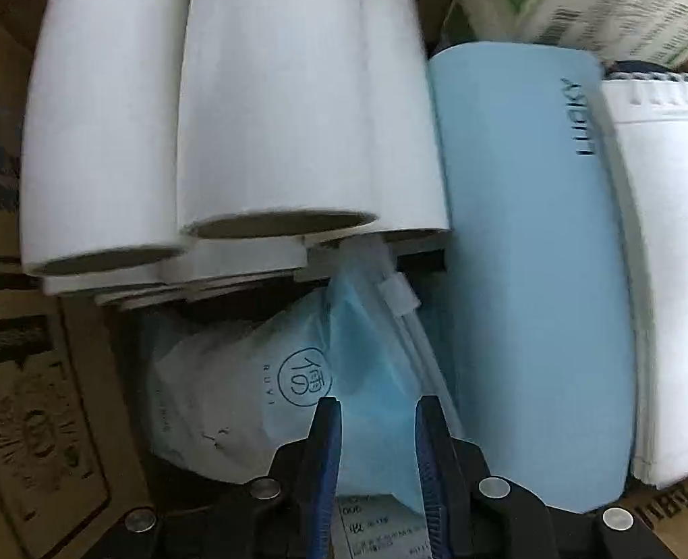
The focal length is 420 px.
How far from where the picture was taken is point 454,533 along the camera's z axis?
0.07 meters

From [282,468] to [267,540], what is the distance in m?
0.02

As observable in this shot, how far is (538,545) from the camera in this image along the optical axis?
0.190ft

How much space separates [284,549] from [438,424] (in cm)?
5.2

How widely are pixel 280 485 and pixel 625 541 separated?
0.07 meters

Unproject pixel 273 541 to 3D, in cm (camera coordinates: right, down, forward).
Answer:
(-1.5, 5.1, 7.0)

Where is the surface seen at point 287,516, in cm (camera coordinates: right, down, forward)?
(-1.3, 4.9, 7.6)

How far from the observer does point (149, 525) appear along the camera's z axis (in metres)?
0.07

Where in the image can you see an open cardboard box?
[1,385]

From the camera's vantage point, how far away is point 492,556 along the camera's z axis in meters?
0.06

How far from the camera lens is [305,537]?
7.0 cm

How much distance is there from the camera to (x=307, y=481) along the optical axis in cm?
8.5

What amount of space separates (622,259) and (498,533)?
0.10m

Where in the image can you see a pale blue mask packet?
(250,385)

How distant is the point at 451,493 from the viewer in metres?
0.08

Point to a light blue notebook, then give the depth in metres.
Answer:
(527, 250), 0.121 metres

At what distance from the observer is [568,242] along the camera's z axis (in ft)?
0.40
